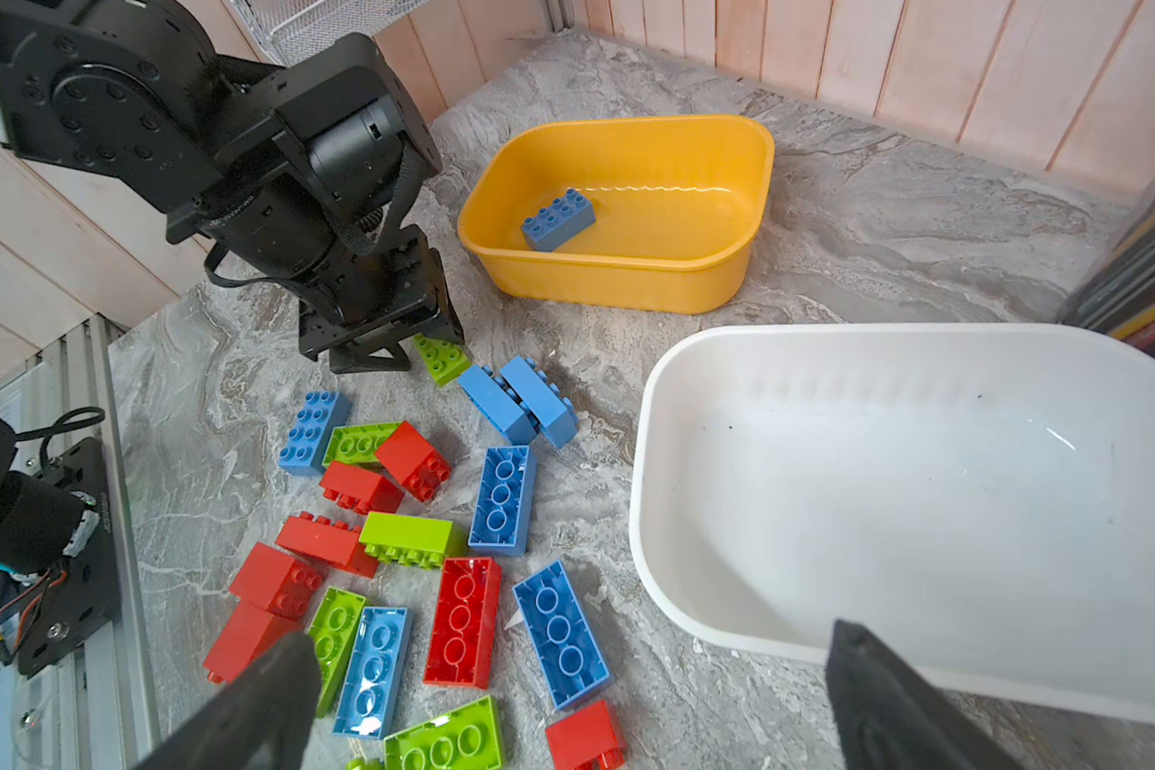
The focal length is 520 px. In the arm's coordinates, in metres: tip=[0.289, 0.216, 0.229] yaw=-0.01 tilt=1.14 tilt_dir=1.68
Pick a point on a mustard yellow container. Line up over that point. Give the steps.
Mustard yellow container: pixel (660, 285)
Going straight down, the gripper lands at: (667, 741)
Gap right in the image ≈ 0.032 m
Gap up in the image ≈ 0.251 m
Image right, in the arm's axes = (cos(yaw), sin(yaw)) = (cos(-0.01), sin(-0.01)) = (1.000, -0.010)
Image up, in the arm's axes = (-sin(yaw), cos(yaw)) = (0.010, 1.000)
Move = gap right × image right + gap up × image up = 0.032 × (1.000, -0.010) + 0.251 × (0.010, 1.000) = (0.035, 0.251) m
Goal = tip + move = (0.289, 0.216) + (0.035, 0.251) = (0.324, 0.467) m
Distance to move = √(0.035² + 0.251²) = 0.253 m
Lined up before moving (within 0.02 m)? 0.253 ≥ 0.02, so no
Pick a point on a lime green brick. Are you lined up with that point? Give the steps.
Lime green brick: pixel (443, 358)
Going straight down, the gripper lands at: (667, 741)
Gap right in the image ≈ -0.153 m
Gap up in the image ≈ 0.251 m
Image right, in the arm's axes = (cos(yaw), sin(yaw)) = (cos(-0.01), sin(-0.01)) = (1.000, -0.010)
Image up, in the arm's axes = (-sin(yaw), cos(yaw)) = (0.010, 1.000)
Move = gap right × image right + gap up × image up = -0.153 × (1.000, -0.010) + 0.251 × (0.010, 1.000) = (-0.150, 0.253) m
Goal = tip + move = (0.289, 0.216) + (-0.150, 0.253) = (0.139, 0.469) m
Distance to move = √((-0.150)² + 0.253²) = 0.294 m
Lined up (within 0.02 m)? 0.294 ≥ 0.02, so no
